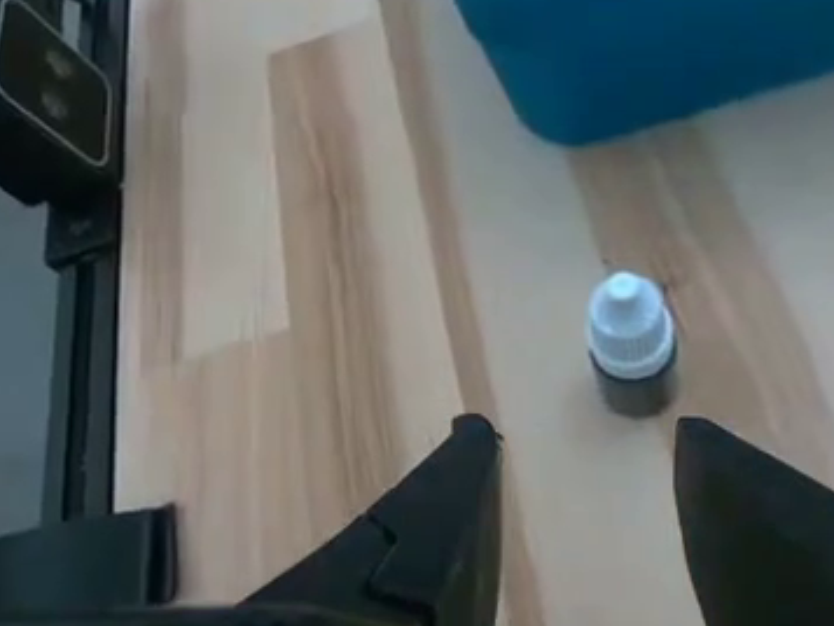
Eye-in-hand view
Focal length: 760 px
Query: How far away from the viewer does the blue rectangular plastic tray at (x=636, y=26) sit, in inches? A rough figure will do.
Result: 7 inches, roughly.
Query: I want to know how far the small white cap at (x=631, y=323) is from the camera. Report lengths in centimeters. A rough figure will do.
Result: The depth is 14 centimeters.
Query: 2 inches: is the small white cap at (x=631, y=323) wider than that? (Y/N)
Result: N
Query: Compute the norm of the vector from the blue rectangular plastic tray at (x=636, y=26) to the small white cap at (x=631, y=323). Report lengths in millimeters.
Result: The distance is about 77 millimeters.
